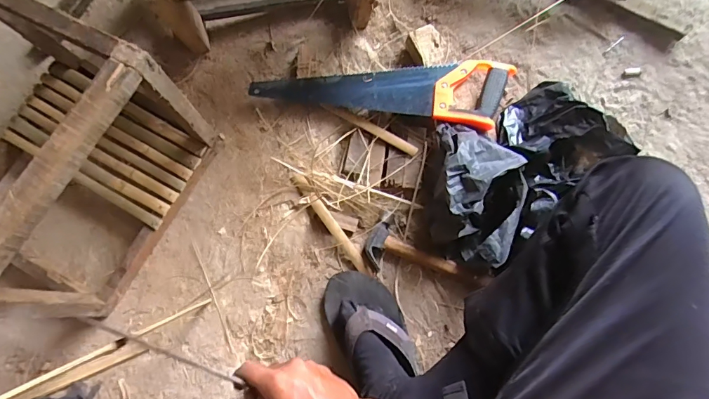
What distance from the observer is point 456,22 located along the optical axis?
812 mm

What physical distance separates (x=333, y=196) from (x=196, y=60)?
0.35 m

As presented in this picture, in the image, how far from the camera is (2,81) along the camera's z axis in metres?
0.75

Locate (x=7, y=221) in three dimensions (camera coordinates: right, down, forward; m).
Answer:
(-0.339, 0.022, 0.416)

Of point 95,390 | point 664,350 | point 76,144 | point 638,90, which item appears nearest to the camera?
point 664,350

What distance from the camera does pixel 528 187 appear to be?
2.112ft

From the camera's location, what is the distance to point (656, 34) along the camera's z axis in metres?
0.78

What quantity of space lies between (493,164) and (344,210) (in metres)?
0.25

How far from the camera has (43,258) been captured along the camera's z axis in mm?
672

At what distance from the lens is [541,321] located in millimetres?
466

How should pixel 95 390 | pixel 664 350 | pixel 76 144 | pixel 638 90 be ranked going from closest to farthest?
pixel 664 350 < pixel 76 144 < pixel 95 390 < pixel 638 90

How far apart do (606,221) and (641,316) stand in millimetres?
104

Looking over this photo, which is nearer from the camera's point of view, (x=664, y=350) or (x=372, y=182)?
(x=664, y=350)

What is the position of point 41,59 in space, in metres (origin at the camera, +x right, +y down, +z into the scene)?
(-0.562, -0.251, 0.766)

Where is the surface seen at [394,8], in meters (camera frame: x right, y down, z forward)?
(0.074, -0.358, 0.799)

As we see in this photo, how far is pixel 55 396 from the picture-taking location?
605 millimetres

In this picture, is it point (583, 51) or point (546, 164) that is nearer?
point (546, 164)

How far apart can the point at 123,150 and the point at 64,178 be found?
9.81 inches

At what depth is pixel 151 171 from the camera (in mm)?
667

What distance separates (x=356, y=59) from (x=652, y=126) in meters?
0.54

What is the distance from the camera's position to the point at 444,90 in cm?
71.0

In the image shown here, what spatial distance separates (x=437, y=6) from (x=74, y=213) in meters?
0.74

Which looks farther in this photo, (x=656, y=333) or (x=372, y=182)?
(x=372, y=182)
